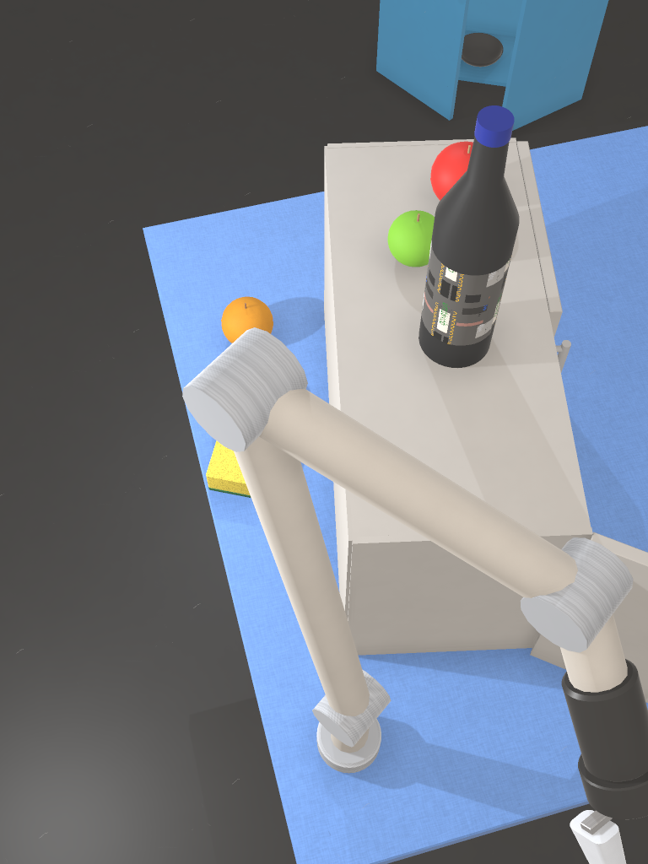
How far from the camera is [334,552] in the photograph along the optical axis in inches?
51.70

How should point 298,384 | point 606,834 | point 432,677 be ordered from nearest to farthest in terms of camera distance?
point 298,384 → point 606,834 → point 432,677

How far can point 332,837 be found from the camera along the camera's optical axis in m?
1.137

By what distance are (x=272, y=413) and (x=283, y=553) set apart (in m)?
0.172

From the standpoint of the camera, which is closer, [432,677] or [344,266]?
[344,266]

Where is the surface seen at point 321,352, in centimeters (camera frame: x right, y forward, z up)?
(-0.3, 147.3, 11.5)

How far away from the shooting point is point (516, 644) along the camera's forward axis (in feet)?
4.048

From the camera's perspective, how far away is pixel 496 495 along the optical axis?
3.245 feet

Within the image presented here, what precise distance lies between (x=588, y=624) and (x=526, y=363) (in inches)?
16.32

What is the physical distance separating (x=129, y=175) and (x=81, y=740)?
4.967 feet

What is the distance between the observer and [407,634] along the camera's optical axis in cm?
118.8

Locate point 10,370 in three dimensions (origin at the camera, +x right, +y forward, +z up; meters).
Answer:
(-0.750, 2.452, 0.146)

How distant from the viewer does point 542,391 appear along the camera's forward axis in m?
1.050

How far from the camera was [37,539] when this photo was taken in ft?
7.303

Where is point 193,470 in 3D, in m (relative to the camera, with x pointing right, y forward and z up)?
(-0.295, 2.314, -0.087)

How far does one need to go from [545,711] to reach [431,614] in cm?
20.5

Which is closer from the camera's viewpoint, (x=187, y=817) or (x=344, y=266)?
(x=344, y=266)

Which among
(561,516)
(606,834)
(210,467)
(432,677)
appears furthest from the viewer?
(210,467)

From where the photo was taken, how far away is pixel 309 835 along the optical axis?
113.8cm

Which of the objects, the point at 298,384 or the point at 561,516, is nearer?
the point at 298,384

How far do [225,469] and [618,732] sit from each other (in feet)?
2.286

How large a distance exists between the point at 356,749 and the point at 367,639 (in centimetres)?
12.5

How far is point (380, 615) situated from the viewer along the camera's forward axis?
1.130m
